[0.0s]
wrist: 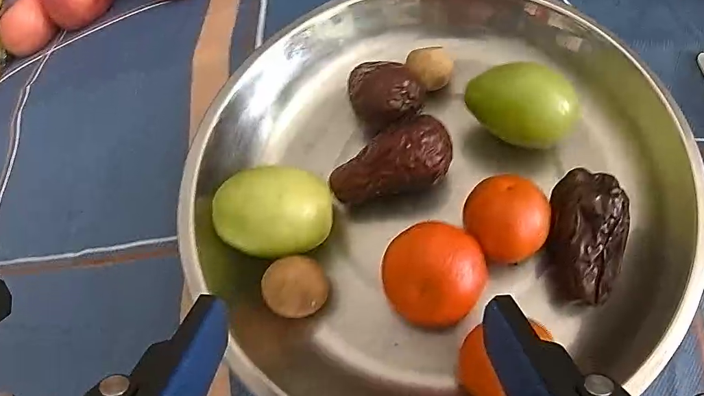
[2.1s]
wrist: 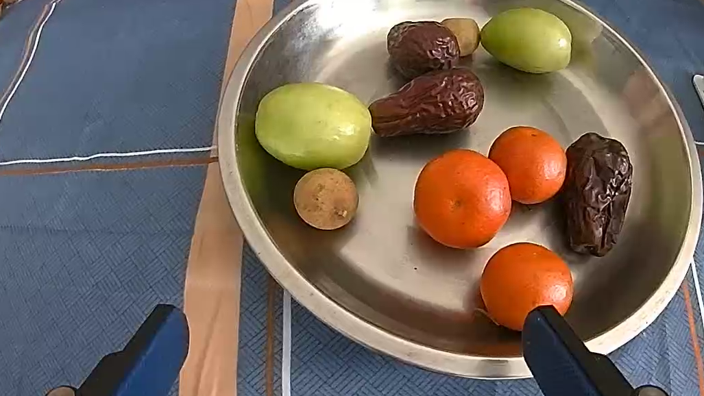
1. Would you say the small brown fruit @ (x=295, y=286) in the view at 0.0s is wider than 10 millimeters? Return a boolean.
true
